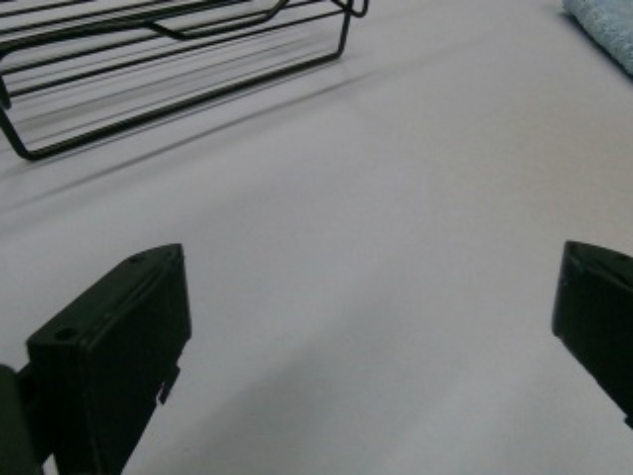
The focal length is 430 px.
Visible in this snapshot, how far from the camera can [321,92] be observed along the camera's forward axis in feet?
0.86

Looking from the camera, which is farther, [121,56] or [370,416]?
[121,56]

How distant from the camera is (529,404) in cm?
14.7

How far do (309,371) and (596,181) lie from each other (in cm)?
19.4

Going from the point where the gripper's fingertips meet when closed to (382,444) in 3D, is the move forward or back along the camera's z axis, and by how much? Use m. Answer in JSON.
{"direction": "forward", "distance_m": 0.022}

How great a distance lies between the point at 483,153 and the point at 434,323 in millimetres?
119

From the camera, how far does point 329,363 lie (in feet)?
0.49

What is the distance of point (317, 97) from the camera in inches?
10.10

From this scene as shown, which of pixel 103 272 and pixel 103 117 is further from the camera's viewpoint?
pixel 103 117

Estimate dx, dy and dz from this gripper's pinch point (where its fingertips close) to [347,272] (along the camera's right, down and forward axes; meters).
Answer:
(0.000, 0.007, 0.064)

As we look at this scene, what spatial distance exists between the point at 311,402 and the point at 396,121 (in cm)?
17.0

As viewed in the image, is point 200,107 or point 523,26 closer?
point 200,107

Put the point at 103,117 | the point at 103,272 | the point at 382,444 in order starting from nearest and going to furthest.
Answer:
the point at 382,444 → the point at 103,272 → the point at 103,117

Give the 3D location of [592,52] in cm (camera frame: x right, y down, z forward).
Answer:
(22.4, -15.0, 34.1)

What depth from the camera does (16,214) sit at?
0.18 m

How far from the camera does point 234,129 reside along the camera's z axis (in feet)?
0.75

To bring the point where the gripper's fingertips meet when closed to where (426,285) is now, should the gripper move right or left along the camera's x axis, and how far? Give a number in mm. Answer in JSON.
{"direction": "right", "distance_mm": 33}

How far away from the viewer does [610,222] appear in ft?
0.69

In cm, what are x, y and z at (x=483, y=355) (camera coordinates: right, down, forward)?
(6.2, 4.4, 15.8)

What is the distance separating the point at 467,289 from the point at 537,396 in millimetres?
47

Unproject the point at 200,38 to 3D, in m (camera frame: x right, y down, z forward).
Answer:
(-0.074, -0.128, 0.278)

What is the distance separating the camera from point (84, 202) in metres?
0.19

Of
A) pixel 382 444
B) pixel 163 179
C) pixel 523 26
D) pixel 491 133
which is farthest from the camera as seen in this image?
pixel 523 26

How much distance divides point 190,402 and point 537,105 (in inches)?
10.68

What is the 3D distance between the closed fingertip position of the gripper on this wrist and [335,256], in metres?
0.07

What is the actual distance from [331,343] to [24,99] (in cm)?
20.8

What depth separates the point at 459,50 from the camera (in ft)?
1.04
